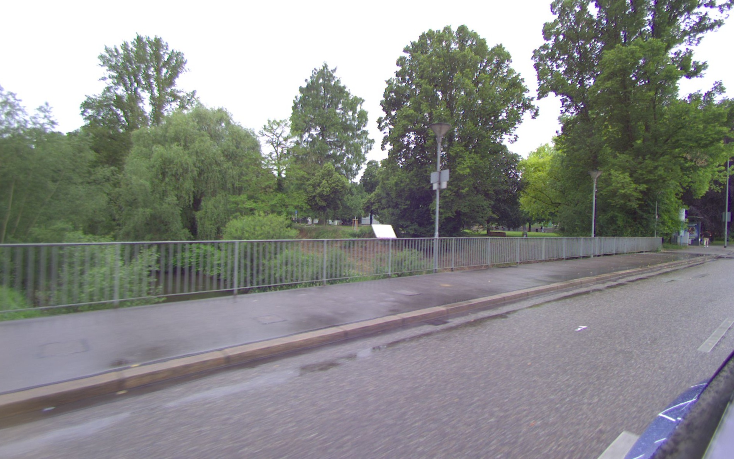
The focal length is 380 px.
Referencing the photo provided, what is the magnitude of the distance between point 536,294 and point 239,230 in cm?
2708

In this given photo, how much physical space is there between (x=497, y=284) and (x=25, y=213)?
38.9 metres

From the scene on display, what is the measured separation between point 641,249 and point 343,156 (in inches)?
1934

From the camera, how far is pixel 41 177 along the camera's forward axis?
91.8ft

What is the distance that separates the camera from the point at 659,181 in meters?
25.3

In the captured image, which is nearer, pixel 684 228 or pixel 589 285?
pixel 589 285

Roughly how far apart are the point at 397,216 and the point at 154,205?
2692cm

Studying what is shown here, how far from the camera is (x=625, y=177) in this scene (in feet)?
80.4

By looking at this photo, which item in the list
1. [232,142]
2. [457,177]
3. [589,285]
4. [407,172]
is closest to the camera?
[589,285]

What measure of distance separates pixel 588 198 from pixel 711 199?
76.5 feet

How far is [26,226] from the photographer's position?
29664 mm

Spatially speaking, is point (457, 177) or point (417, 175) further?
point (457, 177)

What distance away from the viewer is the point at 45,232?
26390 millimetres

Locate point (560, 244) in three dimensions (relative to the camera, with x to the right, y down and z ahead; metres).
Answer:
(8.39, 0.63, 16.72)

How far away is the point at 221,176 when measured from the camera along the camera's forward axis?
50.5m

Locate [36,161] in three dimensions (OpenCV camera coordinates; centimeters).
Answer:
(-2490, -492, 2850)

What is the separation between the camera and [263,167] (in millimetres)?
53276

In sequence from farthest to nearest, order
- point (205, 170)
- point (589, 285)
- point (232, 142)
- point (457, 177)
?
point (232, 142)
point (205, 170)
point (457, 177)
point (589, 285)

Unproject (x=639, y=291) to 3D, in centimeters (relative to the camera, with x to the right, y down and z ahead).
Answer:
(657, 144, 931)

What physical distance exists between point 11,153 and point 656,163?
43.7m

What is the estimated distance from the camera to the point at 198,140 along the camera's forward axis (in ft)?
162

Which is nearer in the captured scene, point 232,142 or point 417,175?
point 417,175

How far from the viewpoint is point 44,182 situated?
28.9m
